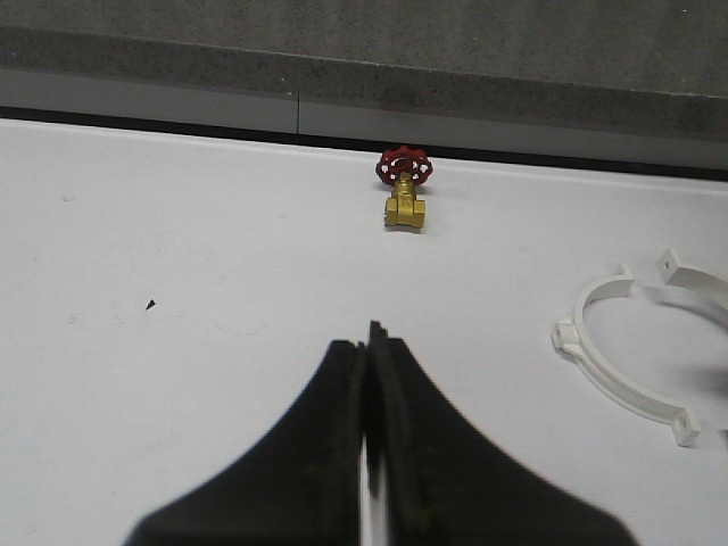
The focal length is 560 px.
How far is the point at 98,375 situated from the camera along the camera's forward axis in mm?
359

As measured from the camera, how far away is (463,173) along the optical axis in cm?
56.5

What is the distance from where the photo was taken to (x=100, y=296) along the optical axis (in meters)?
0.407

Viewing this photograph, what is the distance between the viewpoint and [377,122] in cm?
56.1

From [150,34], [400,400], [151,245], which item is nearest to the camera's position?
[400,400]

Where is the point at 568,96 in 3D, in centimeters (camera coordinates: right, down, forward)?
(19.0, -14.2, 52.6)

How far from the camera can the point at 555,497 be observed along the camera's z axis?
0.065 meters

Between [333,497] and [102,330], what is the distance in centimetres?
36.8

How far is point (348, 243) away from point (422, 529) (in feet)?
1.356

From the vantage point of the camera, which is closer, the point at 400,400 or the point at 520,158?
the point at 400,400

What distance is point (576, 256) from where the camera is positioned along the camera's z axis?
48.7 cm

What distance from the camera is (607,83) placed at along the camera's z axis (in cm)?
52.1

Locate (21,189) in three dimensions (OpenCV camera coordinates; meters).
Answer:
(-0.297, -0.050, 0.487)

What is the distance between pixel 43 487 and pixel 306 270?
0.724 ft

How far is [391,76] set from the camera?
0.521m

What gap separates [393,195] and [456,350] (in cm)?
16.1

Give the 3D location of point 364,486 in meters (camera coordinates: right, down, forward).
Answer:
(0.000, 0.067, 0.158)

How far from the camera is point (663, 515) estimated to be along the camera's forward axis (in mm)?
323

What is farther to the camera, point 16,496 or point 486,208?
point 486,208

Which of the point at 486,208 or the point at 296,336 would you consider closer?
the point at 296,336

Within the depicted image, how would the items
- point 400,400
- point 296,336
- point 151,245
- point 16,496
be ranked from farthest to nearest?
point 151,245, point 296,336, point 16,496, point 400,400

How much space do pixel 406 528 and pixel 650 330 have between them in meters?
0.425

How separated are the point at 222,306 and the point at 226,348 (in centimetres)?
3.9
